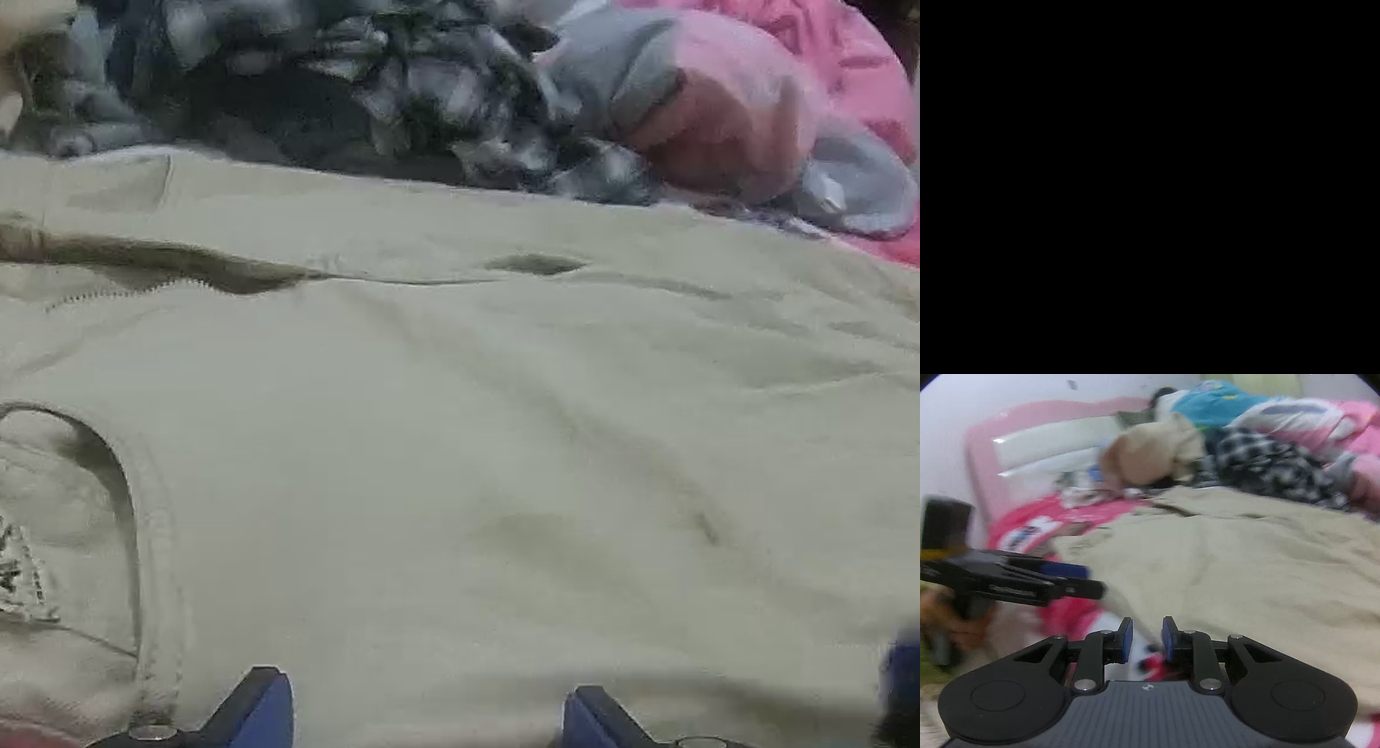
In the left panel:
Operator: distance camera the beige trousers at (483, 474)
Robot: Roughly 24.3 centimeters.
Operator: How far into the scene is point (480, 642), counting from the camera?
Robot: Estimated at 18.1 centimeters.
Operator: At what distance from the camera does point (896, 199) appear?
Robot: I'd say 82.2 centimeters.
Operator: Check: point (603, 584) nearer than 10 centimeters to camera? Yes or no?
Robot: No
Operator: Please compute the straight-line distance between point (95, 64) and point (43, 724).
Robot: I'd say 49.4 centimeters.
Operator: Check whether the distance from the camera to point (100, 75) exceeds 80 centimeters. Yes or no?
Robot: No
